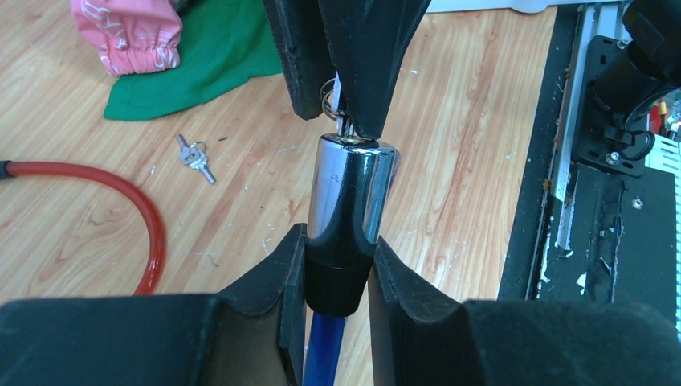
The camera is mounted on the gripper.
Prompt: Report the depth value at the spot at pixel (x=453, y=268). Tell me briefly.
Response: Depth: 31.6cm.

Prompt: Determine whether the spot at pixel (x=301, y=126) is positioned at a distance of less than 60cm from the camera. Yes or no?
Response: Yes

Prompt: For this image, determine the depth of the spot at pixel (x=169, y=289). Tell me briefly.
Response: About 30.0cm from the camera.

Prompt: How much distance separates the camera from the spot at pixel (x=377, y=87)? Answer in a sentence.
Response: I'd estimate 10.2cm.

